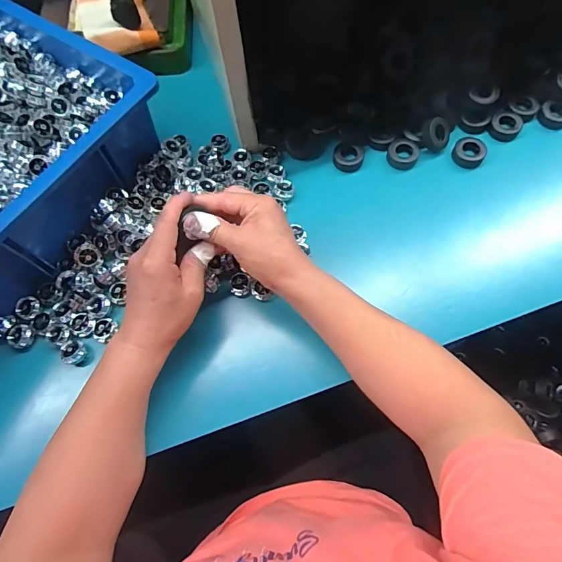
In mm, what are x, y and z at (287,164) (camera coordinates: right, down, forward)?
(8, -145, 493)

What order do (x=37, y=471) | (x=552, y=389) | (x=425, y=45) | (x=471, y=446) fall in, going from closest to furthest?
(x=471, y=446) → (x=37, y=471) → (x=425, y=45) → (x=552, y=389)

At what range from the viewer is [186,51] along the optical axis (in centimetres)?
56.8

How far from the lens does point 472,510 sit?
254 mm

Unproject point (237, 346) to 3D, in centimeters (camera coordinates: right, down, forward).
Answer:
(-4.9, 7.3, 43.9)

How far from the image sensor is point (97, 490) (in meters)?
0.337

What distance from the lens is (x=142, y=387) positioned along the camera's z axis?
358 mm

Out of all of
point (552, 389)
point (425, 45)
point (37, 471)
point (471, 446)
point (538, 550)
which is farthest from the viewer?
point (552, 389)

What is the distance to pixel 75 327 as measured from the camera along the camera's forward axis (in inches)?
16.86

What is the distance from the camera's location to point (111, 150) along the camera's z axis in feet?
1.369

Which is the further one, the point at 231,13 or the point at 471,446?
the point at 231,13

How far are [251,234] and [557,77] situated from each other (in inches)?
17.86

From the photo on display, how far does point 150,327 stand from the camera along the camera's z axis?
0.349 meters

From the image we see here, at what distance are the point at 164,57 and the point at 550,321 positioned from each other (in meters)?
0.719

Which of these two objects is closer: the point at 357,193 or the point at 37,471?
the point at 37,471

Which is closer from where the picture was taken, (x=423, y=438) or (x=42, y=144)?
(x=423, y=438)

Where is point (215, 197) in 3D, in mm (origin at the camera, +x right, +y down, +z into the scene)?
(-63, -79, 375)

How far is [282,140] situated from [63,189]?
0.841ft

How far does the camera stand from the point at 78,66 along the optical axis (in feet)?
1.537

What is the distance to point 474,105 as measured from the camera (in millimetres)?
487

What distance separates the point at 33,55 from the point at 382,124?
1.438ft

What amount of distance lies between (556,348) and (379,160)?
44.9cm

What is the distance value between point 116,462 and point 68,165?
278 millimetres
